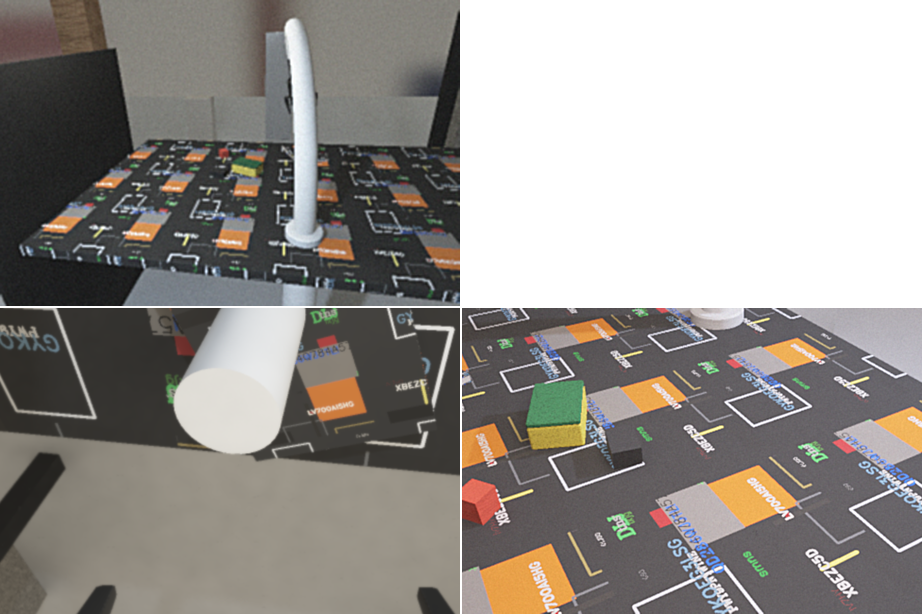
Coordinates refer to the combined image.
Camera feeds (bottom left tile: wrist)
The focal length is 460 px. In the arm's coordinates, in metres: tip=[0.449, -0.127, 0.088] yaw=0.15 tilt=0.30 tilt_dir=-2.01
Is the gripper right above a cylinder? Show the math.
Cylinder: at (243, 367)
Spot straight below the gripper: (317, 328)
Gap right in the image ≈ -0.022 m
Gap up in the image ≈ 0.028 m, after correcting for the viewing angle (in raw pixels, the point is below the landing spot)
Image right, in the arm's axes = (cos(yaw), sin(yaw)) = (cos(0.15), sin(0.15)) = (0.989, 0.149)
Image up, in the arm's axes = (-sin(yaw), cos(yaw)) = (-0.149, 0.989)
Move = gap right × image right + gap up × image up = -0.022 × (0.989, 0.149) + 0.028 × (-0.149, 0.989) = (-0.026, 0.024) m
Target = tip + move = (0.449, -0.127) + (-0.026, 0.024) = (0.423, -0.103) m
Length of the move = √((-0.026)² + 0.024²) = 0.035 m
Lined up (within 0.02 m)? 0.035 ≥ 0.02, so no
